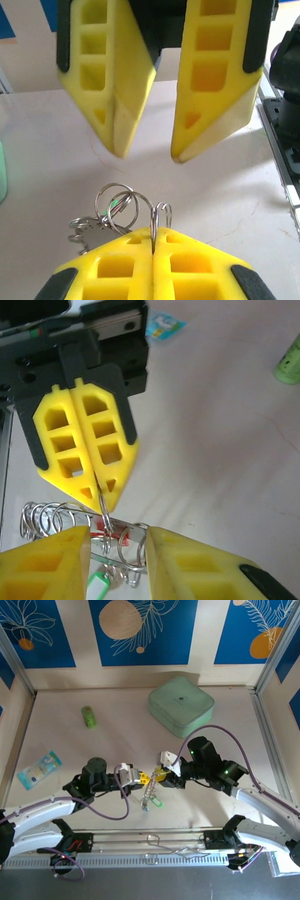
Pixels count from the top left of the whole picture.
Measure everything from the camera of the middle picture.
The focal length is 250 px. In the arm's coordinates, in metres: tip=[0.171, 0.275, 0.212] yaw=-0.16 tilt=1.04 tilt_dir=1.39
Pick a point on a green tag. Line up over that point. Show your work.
Green tag: at (98, 584)
Spot straight below the gripper: (109, 583)
Offset right in the image ≈ -0.012 m
Offset up in the image ≈ -0.001 m
Image right, in the arm's axes = (cos(yaw), sin(yaw)) = (cos(-0.16), sin(-0.16)) = (0.987, -0.159)
Image up, in the arm's axes = (-sin(yaw), cos(yaw)) = (0.159, 0.987)
Move = offset right · image right + offset up · image up = -0.012 · (0.987, -0.159) + (-0.001) · (0.159, 0.987) = (-0.012, 0.001) m
Goal = tip + move = (0.171, 0.275) + (-0.012, 0.001) = (0.159, 0.276) m
Length of the move = √((-0.012)² + 0.001²) = 0.012 m
Already lined up (within 0.02 m)? 0.012 < 0.02, so yes
